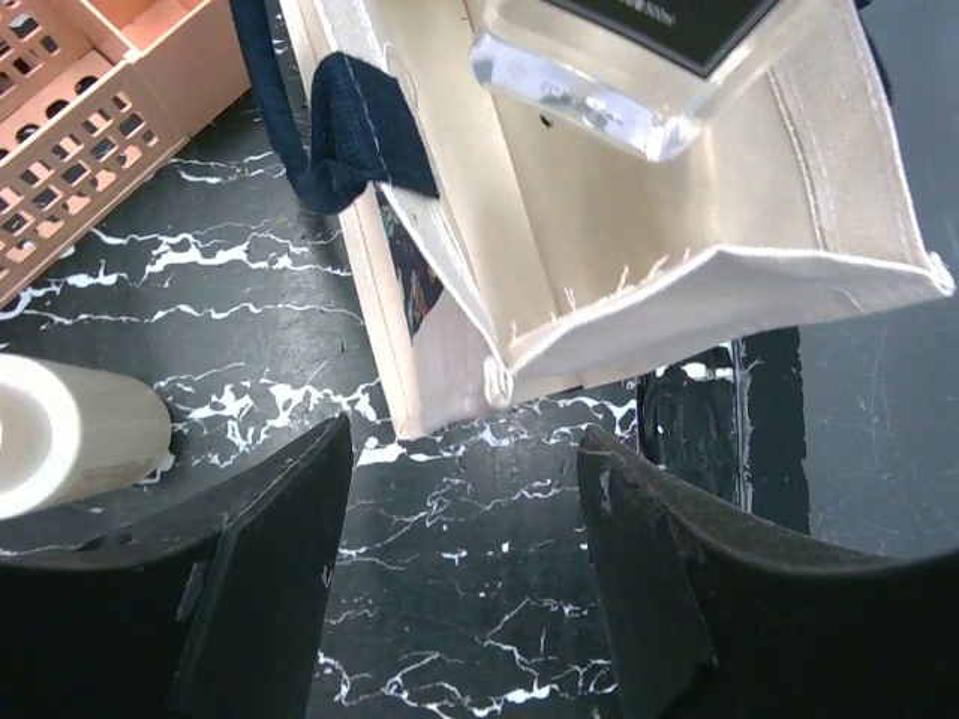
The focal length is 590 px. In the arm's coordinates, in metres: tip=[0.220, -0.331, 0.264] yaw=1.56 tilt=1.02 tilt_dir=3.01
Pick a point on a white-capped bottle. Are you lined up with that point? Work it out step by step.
White-capped bottle: pixel (84, 433)
Going straight down, the gripper lands at: (399, 440)
Offset right in the picture ≈ -0.143 m
Offset up in the picture ≈ 0.001 m
Picture right, in the arm's axes = (cos(yaw), sin(yaw)) = (cos(1.56), sin(1.56)) = (0.011, 1.000)
Picture up, in the arm's axes = (-sin(yaw), cos(yaw)) = (-1.000, 0.011)
Move = offset right × picture right + offset up × picture up = -0.143 × (0.011, 1.000) + 0.001 × (-1.000, 0.011) = (-0.003, -0.143) m
New position = tip + move = (0.220, -0.331) + (-0.003, -0.143) = (0.217, -0.474) m
Distance to move = √((-0.003)² + (-0.143)²) = 0.143 m
Lined up (within 0.02 m)? 0.143 ≥ 0.02, so no
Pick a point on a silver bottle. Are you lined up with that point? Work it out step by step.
Silver bottle: pixel (640, 71)
Going straight down, the gripper lands at: (399, 440)
Offset right in the picture ≈ 0.054 m
Offset up in the picture ≈ 0.110 m
Picture right, in the arm's axes = (cos(yaw), sin(yaw)) = (cos(1.56), sin(1.56)) = (0.011, 1.000)
Picture up, in the arm's axes = (-sin(yaw), cos(yaw)) = (-1.000, 0.011)
Move = offset right × picture right + offset up × picture up = 0.054 × (0.011, 1.000) + 0.110 × (-1.000, 0.011) = (-0.109, 0.055) m
New position = tip + move = (0.220, -0.331) + (-0.109, 0.055) = (0.111, -0.276) m
Distance to move = √((-0.109)² + 0.055²) = 0.122 m
Lined up (within 0.02 m)? 0.122 ≥ 0.02, so no
